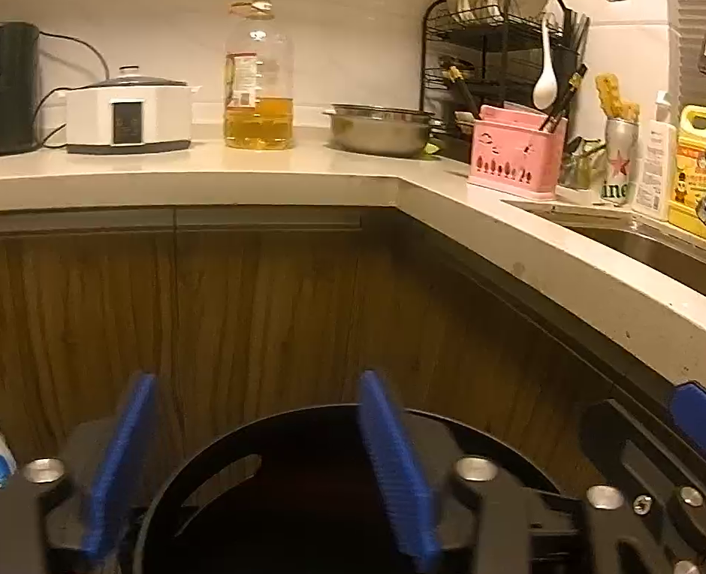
estimated depth of the point at (130, 138): 755 mm
dist the point at (130, 138) to the point at (143, 151): 40 mm
the point at (545, 445) camera range: 443 mm
farther from camera (the point at (429, 124) vs the point at (143, 151)): The point at (429, 124)
